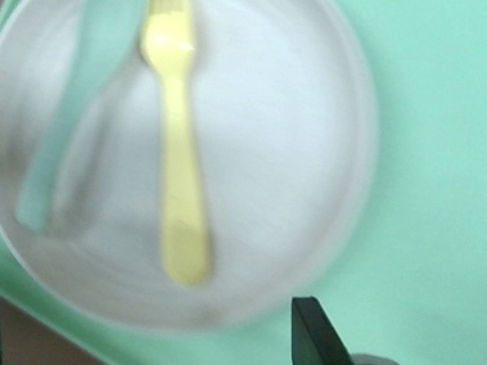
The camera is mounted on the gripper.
**Question:** what correction lines the end effector up with the plate at (279, 140)? horizontal and vertical
[mm]
**Answer:** right: 61 mm and up: 43 mm

**Question:** What distance is the plate at (279, 140) from the camera at, in mm?
**Answer:** 247 mm

